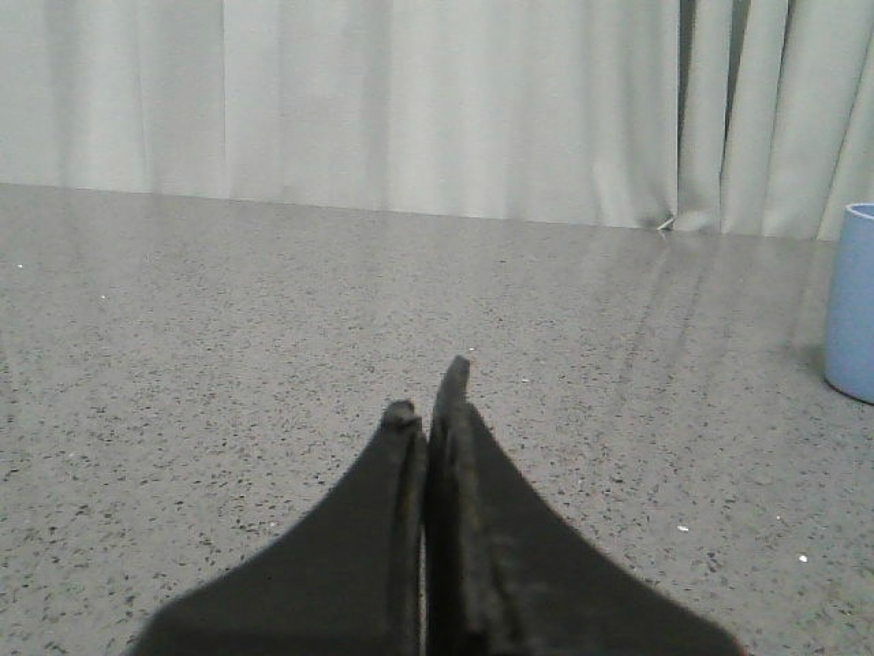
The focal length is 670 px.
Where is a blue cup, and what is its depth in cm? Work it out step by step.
Pixel: (851, 299)
Edge pixels: (849, 205), (849, 395)
Span in pixels = 395 − 205 = 190 px
Physical span ≈ 11.0 cm
Distance = focal length × physical span / span in pixels = 670 × 11.0 / 190 = 38.8 cm
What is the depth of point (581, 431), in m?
0.336
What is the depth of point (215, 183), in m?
0.769
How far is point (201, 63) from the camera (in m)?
0.721
